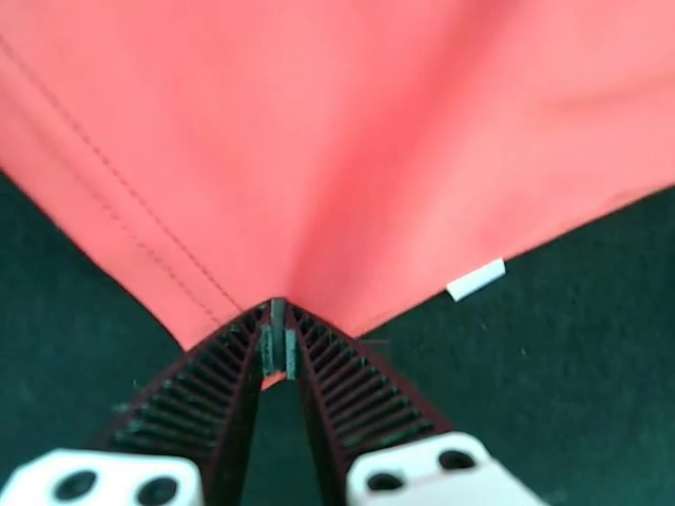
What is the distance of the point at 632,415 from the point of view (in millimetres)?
154

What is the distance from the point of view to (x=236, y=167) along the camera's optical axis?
0.12 m

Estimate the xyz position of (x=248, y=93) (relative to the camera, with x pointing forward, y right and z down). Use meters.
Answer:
(0.118, -0.019, -0.038)

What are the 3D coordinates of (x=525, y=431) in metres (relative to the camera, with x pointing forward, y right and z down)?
(0.156, 0.065, 0.060)

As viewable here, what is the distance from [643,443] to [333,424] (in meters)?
0.13

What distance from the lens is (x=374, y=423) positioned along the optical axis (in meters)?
0.09

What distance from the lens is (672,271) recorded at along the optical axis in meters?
0.13

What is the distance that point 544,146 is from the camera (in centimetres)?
12.7

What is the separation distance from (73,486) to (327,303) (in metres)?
0.08

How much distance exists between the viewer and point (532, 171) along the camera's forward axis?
0.420 ft

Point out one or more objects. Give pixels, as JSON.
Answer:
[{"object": "small white tag", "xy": [475, 280]}]

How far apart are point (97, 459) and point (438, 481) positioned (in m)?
0.05

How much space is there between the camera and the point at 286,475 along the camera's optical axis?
0.527 feet

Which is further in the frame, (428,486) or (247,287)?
(247,287)

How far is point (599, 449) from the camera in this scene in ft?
0.53

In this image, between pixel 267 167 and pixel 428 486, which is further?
pixel 267 167

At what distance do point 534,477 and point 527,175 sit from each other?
0.11m
